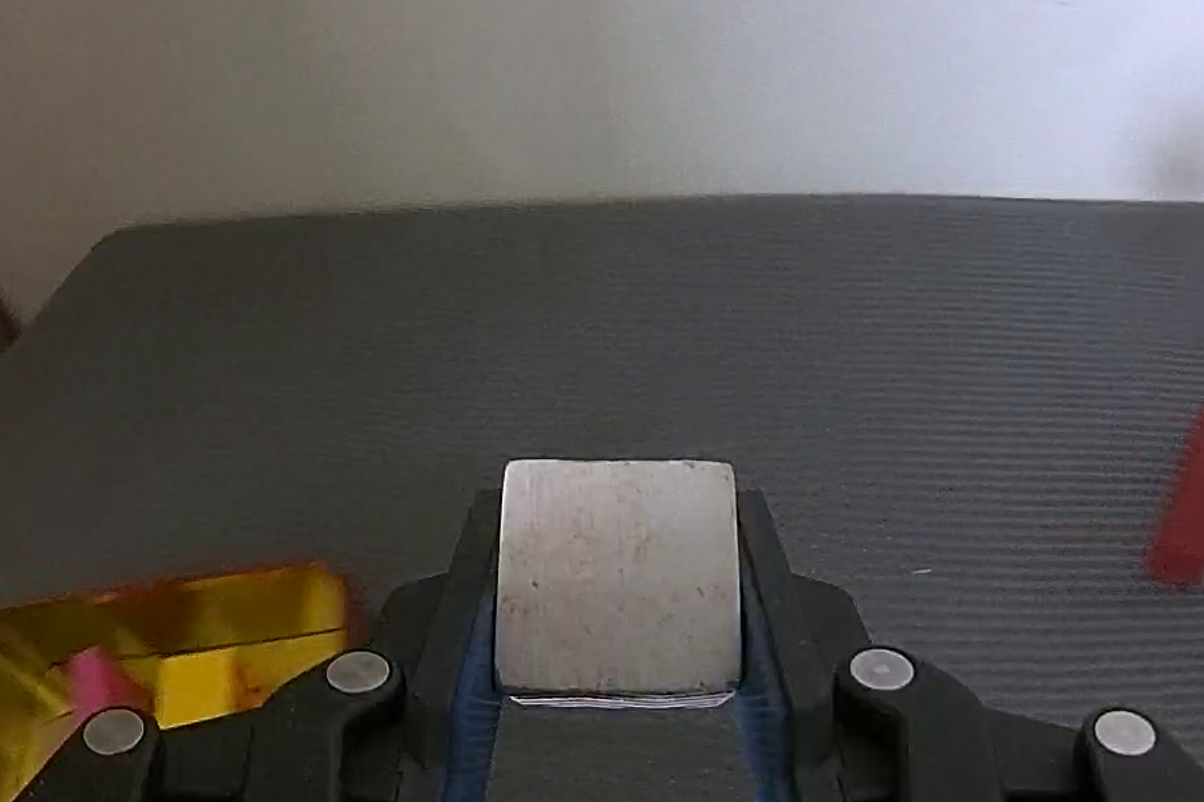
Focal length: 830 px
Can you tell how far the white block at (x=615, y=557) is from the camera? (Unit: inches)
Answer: ~3.6 inches.
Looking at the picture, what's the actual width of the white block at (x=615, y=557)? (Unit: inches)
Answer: ~1.1 inches.
